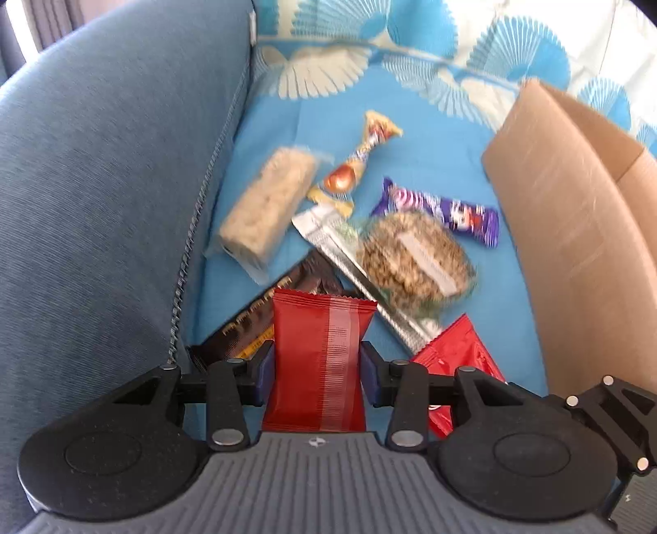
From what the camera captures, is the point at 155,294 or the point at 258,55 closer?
the point at 155,294

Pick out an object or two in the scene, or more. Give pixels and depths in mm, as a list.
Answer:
- plain red foil packet (320, 357): 142 mm

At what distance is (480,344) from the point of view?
163mm

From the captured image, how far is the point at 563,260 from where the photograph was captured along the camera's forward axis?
19.3cm

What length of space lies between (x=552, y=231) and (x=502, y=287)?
70 mm

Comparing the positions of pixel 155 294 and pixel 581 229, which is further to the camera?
pixel 581 229

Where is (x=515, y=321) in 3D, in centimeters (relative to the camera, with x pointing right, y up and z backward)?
(16.8, -3.9, -22.4)

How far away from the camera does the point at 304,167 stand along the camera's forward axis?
0.25 metres

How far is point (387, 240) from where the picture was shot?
205 mm

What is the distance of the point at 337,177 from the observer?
0.815 ft

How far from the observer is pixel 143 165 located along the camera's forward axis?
12.2 centimetres

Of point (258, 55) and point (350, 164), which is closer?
point (350, 164)

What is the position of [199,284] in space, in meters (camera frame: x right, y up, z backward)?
(-0.090, -0.006, -0.215)

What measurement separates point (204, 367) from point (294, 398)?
0.07m

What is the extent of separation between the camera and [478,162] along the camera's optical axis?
31.5 centimetres

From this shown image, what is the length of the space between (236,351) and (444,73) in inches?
20.09

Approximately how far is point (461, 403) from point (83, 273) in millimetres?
132

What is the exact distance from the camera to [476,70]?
1.277 ft
